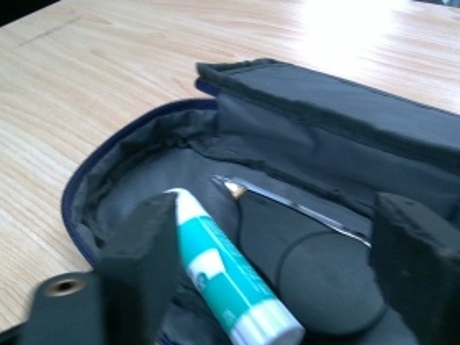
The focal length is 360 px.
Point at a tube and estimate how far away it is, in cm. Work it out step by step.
Pixel: (228, 273)
Opposite edges: (201, 293), (245, 260)
Apparent size = √((245 − 201)² + (293 − 260)²) = 55 px
True size ≈ 2.4 cm
Depth = focal length × true size ÷ apparent size = 360 × 2.4 ÷ 55 = 15.7 cm
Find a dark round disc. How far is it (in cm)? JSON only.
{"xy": [329, 283], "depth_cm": 16.9}
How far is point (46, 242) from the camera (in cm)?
21.2
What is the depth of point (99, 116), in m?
0.29
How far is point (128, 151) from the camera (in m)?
0.22
